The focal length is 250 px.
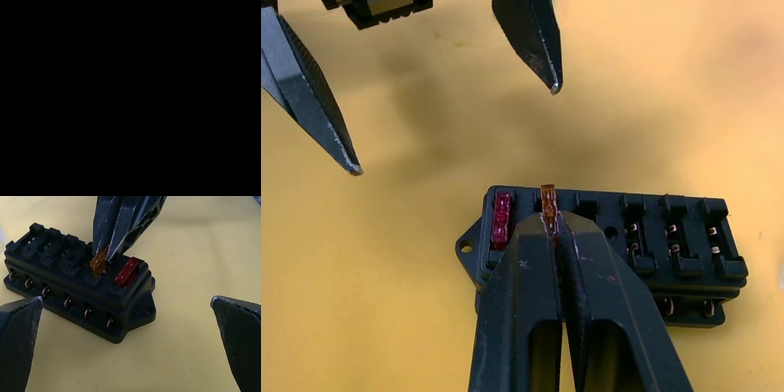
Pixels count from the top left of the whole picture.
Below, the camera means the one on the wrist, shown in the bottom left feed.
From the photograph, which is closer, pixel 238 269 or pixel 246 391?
pixel 246 391

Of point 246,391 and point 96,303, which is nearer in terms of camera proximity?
point 246,391

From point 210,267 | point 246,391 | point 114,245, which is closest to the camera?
point 246,391

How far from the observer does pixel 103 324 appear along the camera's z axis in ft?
0.465

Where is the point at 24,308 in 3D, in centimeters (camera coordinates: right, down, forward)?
(-3.6, 0.5, 8.1)

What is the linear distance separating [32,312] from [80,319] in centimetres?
5.6

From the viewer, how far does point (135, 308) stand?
14.4 cm

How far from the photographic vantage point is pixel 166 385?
0.421 ft

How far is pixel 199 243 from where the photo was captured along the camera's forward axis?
20.3 cm

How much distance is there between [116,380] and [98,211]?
3.45 inches

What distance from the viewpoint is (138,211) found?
11.8 centimetres

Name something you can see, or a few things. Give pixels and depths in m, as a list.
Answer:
- fuse box (79, 281): 0.135 m
- orange fuse (99, 261): 0.127 m

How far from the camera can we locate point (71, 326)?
0.151 meters

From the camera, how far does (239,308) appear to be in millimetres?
89

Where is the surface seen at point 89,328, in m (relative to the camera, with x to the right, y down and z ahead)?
(-0.024, 0.020, 0.144)

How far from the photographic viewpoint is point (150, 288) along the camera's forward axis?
0.162 m

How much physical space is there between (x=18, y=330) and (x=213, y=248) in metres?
0.165

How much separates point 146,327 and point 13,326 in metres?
0.093
